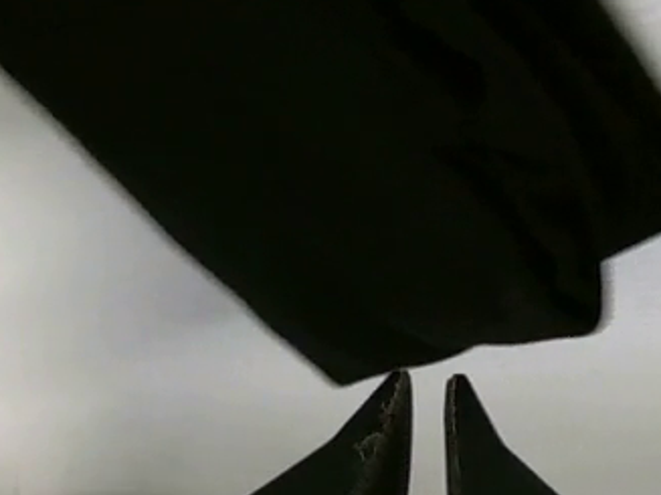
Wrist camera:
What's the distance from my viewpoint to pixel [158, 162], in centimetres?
28.3 cm
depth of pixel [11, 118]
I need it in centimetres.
31.4 cm
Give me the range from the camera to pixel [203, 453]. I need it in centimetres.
40.4 cm
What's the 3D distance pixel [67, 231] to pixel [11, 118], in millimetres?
50 mm
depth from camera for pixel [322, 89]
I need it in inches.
9.4 in
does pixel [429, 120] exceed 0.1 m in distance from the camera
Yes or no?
yes
